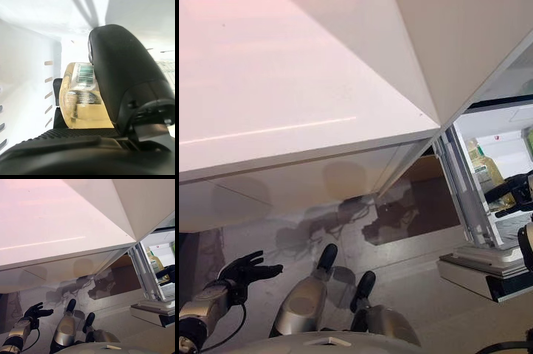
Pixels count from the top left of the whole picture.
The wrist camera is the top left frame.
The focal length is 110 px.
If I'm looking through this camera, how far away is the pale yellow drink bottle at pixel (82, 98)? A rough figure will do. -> Close to 8 cm.
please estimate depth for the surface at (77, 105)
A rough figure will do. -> It's about 8 cm away.
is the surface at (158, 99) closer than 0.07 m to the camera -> Yes
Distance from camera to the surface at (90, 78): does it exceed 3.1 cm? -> Yes
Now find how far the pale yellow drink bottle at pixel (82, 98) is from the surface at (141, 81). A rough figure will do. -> Around 4 cm, point to point.
